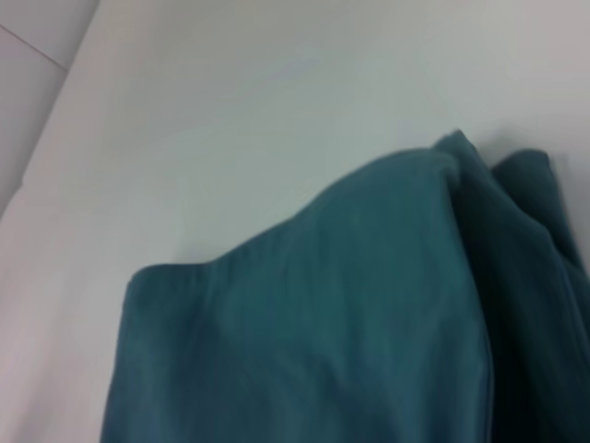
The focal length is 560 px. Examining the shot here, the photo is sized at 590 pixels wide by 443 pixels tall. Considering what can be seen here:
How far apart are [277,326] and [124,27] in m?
0.629

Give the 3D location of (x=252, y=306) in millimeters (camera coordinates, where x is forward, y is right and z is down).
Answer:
(335, -29, 50)

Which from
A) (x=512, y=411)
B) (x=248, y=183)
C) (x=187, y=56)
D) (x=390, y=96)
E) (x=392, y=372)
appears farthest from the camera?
(x=187, y=56)

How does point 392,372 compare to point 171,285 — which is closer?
point 392,372

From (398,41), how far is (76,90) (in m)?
0.602

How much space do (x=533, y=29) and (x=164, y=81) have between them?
1.360 feet

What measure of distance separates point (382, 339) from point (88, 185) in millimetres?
458

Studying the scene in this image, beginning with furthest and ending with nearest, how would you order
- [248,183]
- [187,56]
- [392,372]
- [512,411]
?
[187,56], [248,183], [392,372], [512,411]

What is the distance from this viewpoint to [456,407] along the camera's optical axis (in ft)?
0.732

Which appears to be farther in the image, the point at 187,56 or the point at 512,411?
the point at 187,56

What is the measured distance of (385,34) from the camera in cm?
37.4

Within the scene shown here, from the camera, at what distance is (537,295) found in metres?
0.220

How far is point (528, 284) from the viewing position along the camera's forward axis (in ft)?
0.736

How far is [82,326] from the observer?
48.1 cm

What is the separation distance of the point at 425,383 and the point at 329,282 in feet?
0.269

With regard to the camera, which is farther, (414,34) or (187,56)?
(187,56)

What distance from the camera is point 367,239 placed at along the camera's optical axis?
0.294 meters

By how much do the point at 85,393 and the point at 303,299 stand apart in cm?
22.4

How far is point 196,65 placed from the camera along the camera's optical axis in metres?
0.563

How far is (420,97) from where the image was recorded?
324 mm

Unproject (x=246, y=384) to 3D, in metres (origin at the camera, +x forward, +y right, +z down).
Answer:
(0.311, -0.030, 0.089)

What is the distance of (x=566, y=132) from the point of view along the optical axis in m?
0.251

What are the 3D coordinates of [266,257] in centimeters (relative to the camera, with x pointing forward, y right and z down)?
(34.8, -2.1, 2.0)
